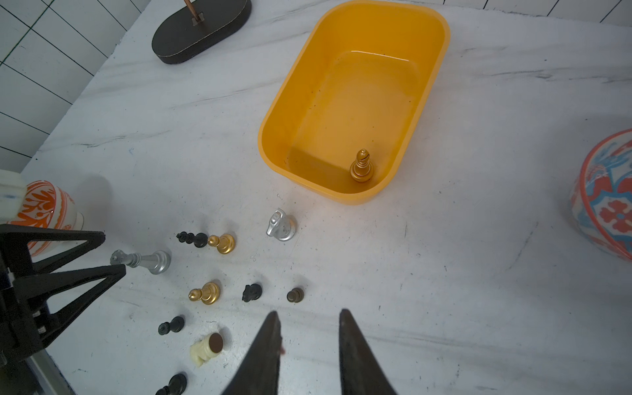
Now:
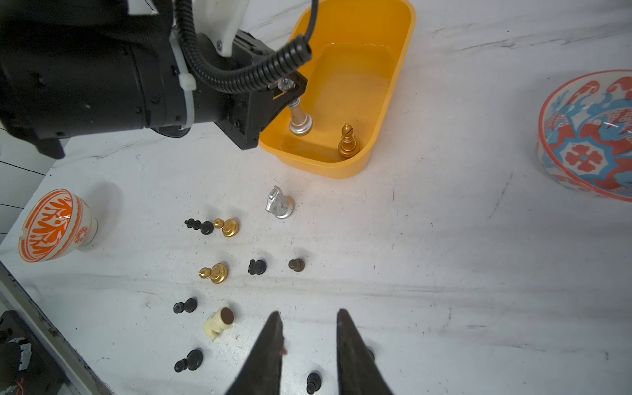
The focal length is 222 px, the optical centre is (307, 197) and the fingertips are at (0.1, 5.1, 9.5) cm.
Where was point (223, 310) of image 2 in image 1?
[212, 336]
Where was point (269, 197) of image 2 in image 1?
[271, 220]
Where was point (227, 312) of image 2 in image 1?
[216, 339]
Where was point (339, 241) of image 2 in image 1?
[343, 274]
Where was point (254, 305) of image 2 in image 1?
[246, 333]
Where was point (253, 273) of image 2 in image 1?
[247, 299]
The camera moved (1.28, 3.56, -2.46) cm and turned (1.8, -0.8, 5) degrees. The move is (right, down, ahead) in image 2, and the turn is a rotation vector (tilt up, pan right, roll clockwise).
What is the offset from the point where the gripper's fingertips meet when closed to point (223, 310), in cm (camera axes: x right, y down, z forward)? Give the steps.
In image 1: (212, 336)
Lens distortion: small
Corrected for the turn = (212, 336) rotated by (-1.8, 0.8, -5) degrees = (227, 353)
Parallax in y = 353 - 310 = 43 px
Pixels from centre = 353 - 197 = 156 px
Depth = (focal length * move down - pixels from centre * move ahead) / parallax = (222 * 3.56 - 156 * (-2.46)) / 43 = (790.32 - (-383.76)) / 43 = 1174.08 / 43 = 27.3 cm
Right of the camera: about -10.3 cm
Down from the camera: about 13.0 cm
Offset = (right, down, depth) - fingertips = (-10.3, 13.0, 27.3) - (0.1, 5.1, 9.5) = (-10.4, 7.9, 17.8) cm
Is that point where the fingertips would close? no
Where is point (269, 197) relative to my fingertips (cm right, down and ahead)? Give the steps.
In image 1: (271, 220)
Lens distortion: small
Corrected for the turn = (271, 220) rotated by (-1.8, 0.8, -5) degrees = (276, 230)
Parallax in y = 230 - 197 = 33 px
Pixels from centre = 230 - 197 = 33 px
Depth = (focal length * move down - pixels from centre * move ahead) / parallax = (222 * 3.56 - 33 * (-2.46)) / 33 = (790.32 - (-81.18)) / 33 = 871.5 / 33 = 26.4 cm
Right of the camera = (x - centre x) * depth / focal length = (269 - 307) * 26.4 / 222 = -4.5 cm
Down from the camera = (y - centre y) * depth / focal length = (197 - 197) * 26.4 / 222 = 0.0 cm
Offset = (right, down, depth) - fingertips = (-4.5, 0.0, 26.4) - (0.1, 5.1, 9.5) = (-4.6, -5.1, 16.9) cm
Is that point where the fingertips would close? no
